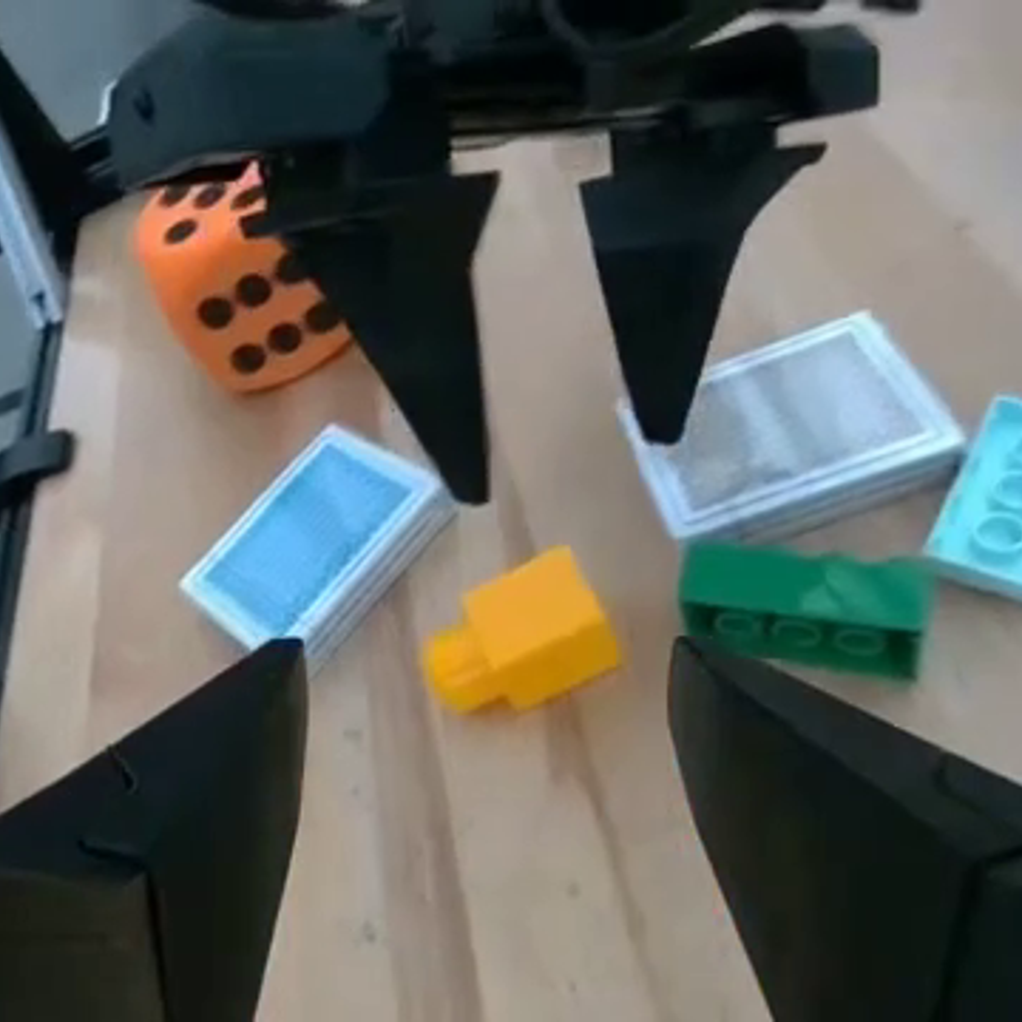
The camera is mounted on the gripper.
Tell me the width of the yellow brick @ (x=529, y=648) in the real world. (in cm) 4.0
How long is the yellow brick @ (x=529, y=648) from one end to the other? (in cm) 5.6
